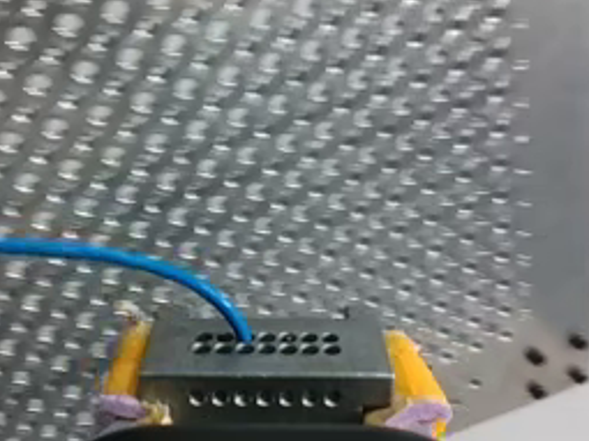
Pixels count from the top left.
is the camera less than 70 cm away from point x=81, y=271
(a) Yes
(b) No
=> a
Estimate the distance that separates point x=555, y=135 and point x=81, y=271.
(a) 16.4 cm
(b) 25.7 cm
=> b
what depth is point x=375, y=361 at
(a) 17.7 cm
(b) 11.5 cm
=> b
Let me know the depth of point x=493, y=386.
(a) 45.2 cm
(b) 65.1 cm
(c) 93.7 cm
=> a
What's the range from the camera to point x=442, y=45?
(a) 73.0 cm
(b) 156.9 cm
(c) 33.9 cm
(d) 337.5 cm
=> c
